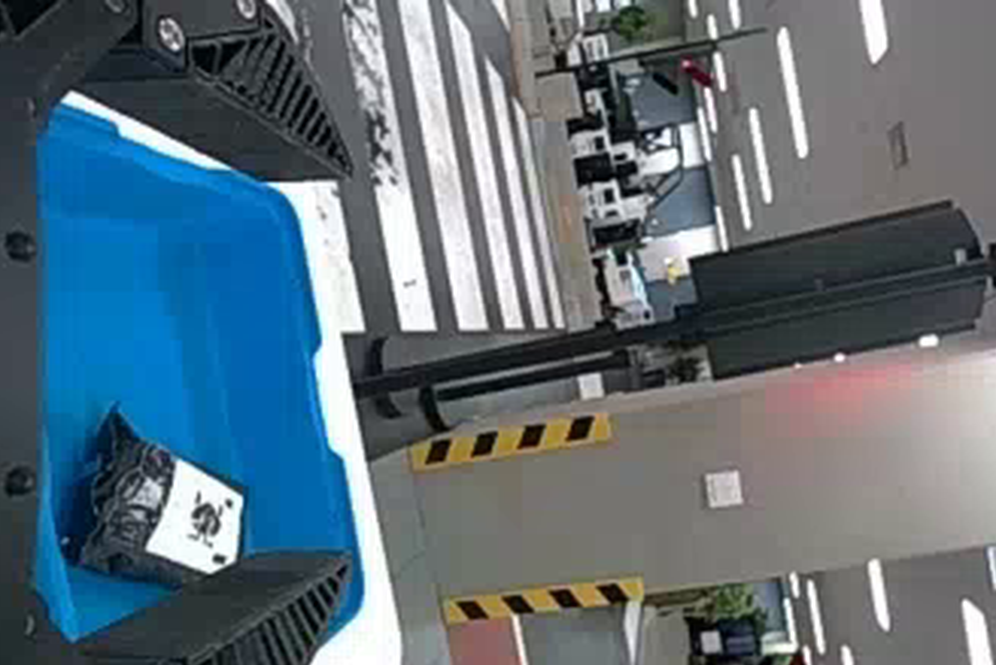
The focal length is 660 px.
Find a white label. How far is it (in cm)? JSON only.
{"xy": [195, 538], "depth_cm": 38.9}
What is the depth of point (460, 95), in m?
4.145
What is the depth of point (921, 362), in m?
2.376
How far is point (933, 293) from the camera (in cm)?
164.5
